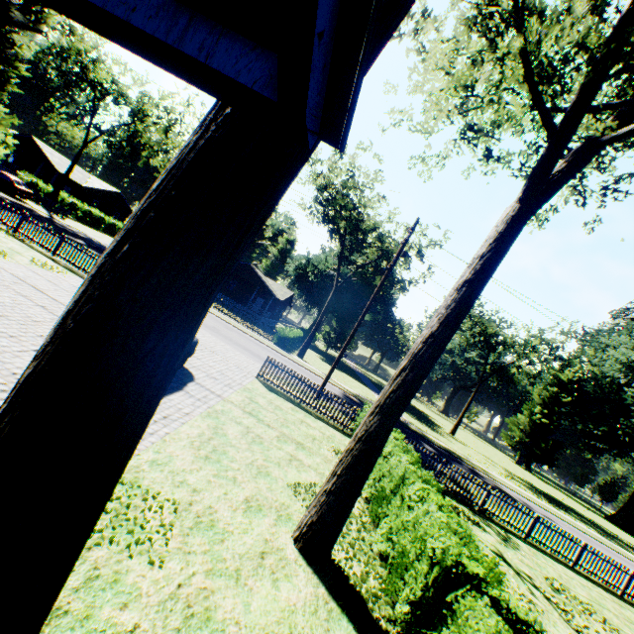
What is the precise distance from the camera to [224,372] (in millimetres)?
13898

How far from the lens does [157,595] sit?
3.85 metres

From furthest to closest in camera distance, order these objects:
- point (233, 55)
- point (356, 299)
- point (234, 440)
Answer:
point (356, 299), point (234, 440), point (233, 55)

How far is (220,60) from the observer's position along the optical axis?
1.00m

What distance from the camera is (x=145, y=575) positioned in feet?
13.1

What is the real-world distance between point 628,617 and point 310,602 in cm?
1637

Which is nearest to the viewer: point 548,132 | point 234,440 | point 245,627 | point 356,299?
point 245,627

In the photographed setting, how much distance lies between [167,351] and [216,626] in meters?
4.03

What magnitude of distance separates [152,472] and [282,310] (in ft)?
168

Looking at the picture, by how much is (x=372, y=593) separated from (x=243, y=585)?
2725 mm

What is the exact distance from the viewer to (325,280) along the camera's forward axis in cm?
5581

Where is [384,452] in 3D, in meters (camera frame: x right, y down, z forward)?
(2.12, 4.23, 9.91)

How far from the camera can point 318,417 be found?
607 inches

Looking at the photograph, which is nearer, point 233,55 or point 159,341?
point 233,55

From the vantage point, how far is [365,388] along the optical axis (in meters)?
40.1

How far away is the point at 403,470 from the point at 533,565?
30.0 feet

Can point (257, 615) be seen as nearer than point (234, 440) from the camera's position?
Yes

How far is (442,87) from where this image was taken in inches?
265

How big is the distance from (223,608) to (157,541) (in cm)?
129

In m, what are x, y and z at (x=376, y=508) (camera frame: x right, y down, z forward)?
(1.53, 4.90, 8.10)

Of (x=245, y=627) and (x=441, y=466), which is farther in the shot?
(x=441, y=466)

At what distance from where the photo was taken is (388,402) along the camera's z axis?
6078 mm

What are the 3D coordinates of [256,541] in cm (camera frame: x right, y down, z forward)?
(-107, 395, 557)
